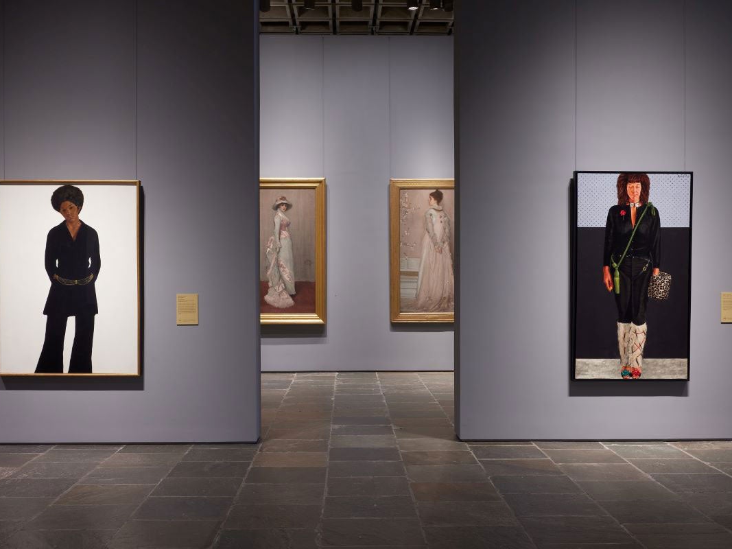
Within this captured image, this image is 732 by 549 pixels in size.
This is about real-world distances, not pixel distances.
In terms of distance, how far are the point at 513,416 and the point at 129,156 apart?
4.28 meters

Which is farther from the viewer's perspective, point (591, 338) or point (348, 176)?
point (348, 176)

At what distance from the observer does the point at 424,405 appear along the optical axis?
7764mm

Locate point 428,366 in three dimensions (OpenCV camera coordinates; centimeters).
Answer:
(100, 147, 1047)

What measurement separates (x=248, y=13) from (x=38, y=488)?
4.33 meters

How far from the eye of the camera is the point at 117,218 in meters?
5.86

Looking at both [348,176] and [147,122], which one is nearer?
[147,122]

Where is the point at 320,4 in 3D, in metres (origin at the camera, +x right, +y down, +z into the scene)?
(-0.75, -4.41, 10.62)

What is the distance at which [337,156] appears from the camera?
1035 centimetres

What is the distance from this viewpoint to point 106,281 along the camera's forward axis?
19.2 ft

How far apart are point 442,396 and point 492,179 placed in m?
3.31

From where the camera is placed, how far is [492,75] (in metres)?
6.06

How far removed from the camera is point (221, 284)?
19.6 feet

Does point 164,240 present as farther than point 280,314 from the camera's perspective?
No

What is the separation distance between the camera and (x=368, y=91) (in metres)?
10.4

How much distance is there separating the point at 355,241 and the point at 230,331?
184 inches

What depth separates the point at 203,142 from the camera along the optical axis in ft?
19.5

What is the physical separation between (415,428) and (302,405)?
5.65 ft

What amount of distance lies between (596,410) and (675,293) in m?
1.30

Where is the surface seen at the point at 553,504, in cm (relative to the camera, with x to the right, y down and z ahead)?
(127, 155, 441)

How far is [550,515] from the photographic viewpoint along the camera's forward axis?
421 centimetres
